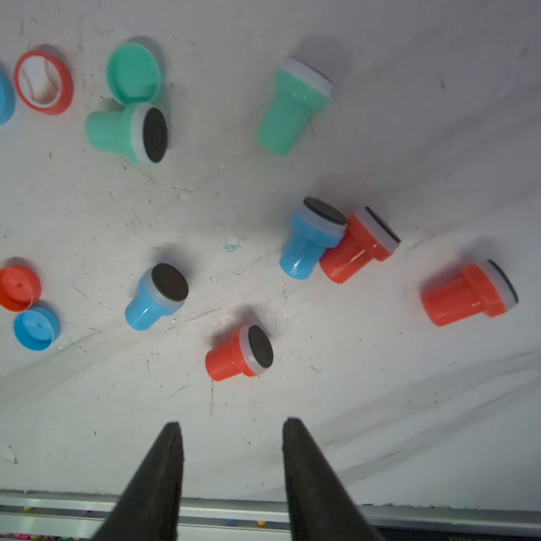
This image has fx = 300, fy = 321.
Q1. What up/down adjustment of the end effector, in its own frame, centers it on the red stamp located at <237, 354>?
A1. down: 2.7 centimetres

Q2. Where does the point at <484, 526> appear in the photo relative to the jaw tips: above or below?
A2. below

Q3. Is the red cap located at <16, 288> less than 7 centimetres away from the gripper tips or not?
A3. no

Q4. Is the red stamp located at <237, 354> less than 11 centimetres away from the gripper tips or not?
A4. yes

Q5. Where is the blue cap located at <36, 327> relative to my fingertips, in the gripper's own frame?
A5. left: 12.7 centimetres / down: 3.3 centimetres / forward: 9.4 centimetres

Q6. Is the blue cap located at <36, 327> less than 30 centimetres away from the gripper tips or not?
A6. yes

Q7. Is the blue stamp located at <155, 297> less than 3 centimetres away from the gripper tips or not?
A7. no

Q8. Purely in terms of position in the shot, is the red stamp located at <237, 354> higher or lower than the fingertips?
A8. higher

